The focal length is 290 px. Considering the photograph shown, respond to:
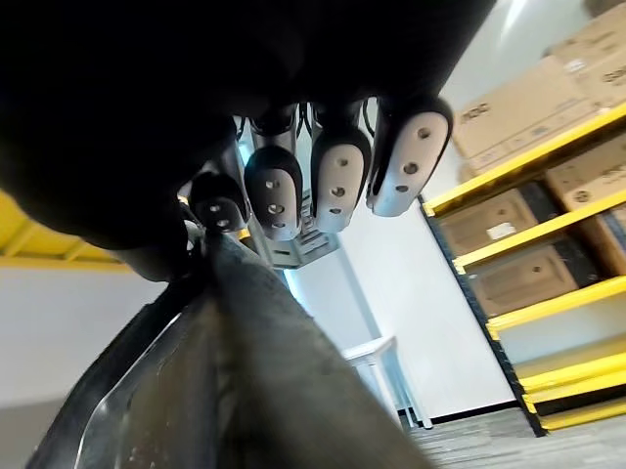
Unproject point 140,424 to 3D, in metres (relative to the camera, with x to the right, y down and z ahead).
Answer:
(-0.041, 0.046, 0.075)

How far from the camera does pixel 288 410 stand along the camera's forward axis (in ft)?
0.200

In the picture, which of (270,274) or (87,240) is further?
(270,274)

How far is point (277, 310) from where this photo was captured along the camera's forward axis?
8.3cm

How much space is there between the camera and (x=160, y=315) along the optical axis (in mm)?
92

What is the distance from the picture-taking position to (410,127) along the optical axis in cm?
7.2

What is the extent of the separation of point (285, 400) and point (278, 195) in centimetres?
5.6

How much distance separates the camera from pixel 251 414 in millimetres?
61

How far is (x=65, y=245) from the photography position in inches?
45.53

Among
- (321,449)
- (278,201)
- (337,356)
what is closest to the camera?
(321,449)

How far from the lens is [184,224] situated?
81 millimetres

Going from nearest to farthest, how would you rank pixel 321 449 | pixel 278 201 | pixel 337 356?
pixel 321 449
pixel 337 356
pixel 278 201

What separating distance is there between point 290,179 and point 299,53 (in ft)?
0.116

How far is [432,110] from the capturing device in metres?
0.070

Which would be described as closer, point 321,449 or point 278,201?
point 321,449

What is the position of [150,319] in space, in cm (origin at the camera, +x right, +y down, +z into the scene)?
(-4.8, 2.4, 9.3)

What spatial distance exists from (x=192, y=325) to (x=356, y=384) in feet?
0.155

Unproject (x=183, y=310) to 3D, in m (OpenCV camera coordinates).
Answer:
(-0.036, 0.020, 0.088)

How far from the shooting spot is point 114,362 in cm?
9.2

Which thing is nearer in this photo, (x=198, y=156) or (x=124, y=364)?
(x=198, y=156)

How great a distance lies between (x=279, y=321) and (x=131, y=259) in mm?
43

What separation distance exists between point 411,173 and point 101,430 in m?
0.115
